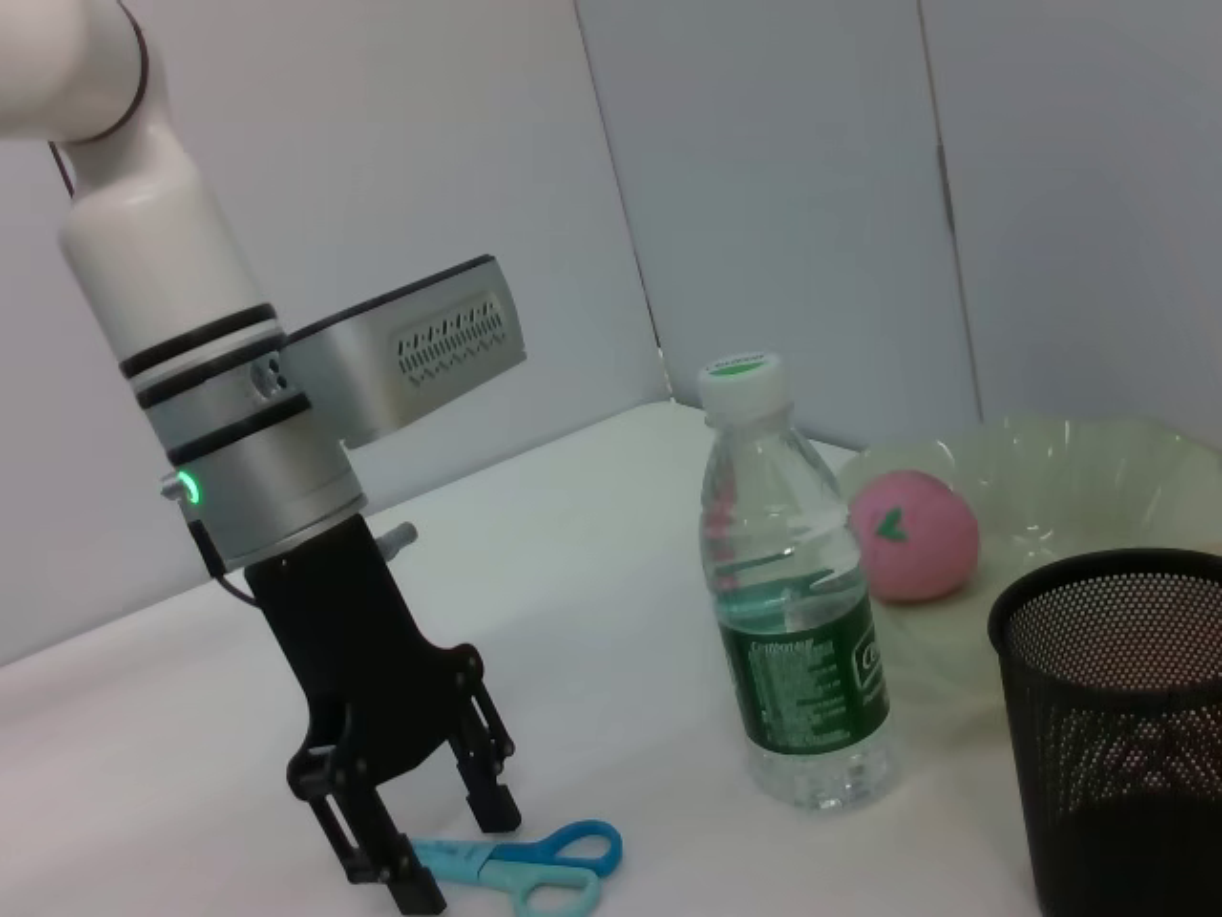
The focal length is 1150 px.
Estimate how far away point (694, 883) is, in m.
0.436
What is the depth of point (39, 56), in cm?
36.1
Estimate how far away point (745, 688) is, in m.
0.449
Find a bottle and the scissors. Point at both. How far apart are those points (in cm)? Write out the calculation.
Bottle: pixel (778, 545), depth ≈ 41.9 cm
Scissors: pixel (516, 870), depth ≈ 45.5 cm
Offset in the image plane ≈ 16.2 cm
Depth offset = 45.5 - 41.9 = 3.6 cm
Straight-line distance = √(offset in the image plane² + depth offset²) = √(16.2² + 3.6²) = 16.6 cm
